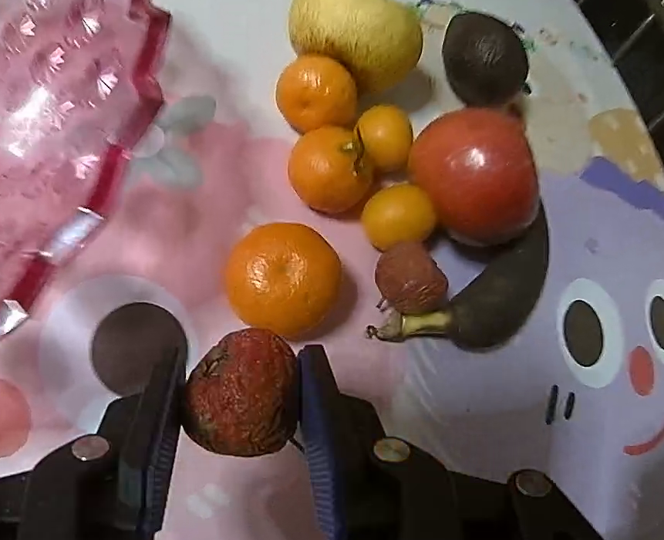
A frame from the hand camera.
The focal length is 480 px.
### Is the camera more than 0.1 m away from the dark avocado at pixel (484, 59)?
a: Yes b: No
a

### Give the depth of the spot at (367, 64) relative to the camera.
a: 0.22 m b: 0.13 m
a

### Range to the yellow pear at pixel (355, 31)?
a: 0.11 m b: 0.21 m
b

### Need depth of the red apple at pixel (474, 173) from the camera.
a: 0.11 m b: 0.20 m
b

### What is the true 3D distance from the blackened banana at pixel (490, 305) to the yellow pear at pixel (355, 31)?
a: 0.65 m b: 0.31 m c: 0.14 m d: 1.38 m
c

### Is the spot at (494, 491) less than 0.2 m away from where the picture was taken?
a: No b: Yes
b

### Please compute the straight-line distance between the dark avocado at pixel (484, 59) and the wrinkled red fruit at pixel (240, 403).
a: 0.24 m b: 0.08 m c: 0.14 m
a

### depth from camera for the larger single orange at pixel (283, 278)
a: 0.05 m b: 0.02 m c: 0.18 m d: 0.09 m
c

